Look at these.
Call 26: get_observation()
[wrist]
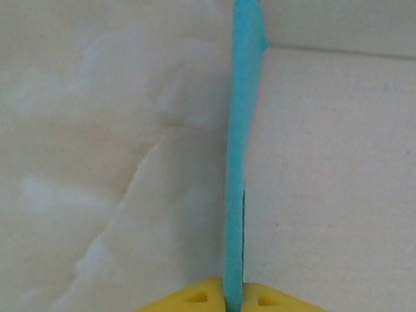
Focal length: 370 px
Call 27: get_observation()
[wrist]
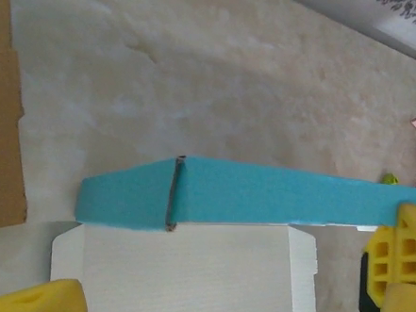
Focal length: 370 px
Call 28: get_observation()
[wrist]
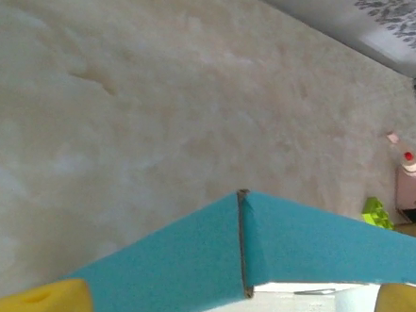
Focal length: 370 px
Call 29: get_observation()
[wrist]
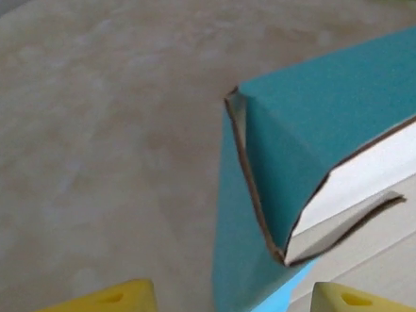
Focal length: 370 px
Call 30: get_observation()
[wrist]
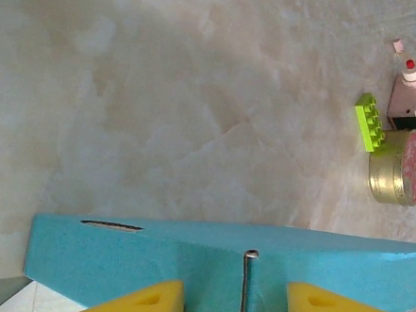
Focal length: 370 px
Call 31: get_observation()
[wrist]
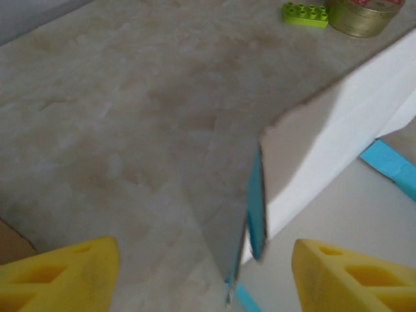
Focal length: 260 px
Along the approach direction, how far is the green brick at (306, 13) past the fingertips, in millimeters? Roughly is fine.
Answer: roughly 355 mm
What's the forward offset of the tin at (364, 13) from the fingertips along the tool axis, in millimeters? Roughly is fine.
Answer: roughly 326 mm
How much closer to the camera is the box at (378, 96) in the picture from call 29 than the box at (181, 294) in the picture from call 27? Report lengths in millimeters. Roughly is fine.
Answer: 214 mm
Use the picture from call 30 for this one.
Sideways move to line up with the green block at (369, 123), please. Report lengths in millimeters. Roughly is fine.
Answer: right by 157 mm
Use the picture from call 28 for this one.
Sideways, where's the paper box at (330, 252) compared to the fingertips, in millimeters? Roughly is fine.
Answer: right by 32 mm
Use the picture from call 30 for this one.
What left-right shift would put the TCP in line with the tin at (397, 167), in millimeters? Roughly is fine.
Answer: right by 195 mm
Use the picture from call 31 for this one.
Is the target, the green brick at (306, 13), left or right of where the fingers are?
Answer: right
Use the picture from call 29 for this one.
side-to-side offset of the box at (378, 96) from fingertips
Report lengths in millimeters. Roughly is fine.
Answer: right by 24 mm
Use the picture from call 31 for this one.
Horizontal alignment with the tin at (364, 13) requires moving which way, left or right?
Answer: right
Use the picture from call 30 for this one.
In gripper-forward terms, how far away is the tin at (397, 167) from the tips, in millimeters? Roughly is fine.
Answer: roughly 326 mm
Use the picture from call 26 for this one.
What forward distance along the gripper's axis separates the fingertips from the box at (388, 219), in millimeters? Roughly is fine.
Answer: roughly 38 mm
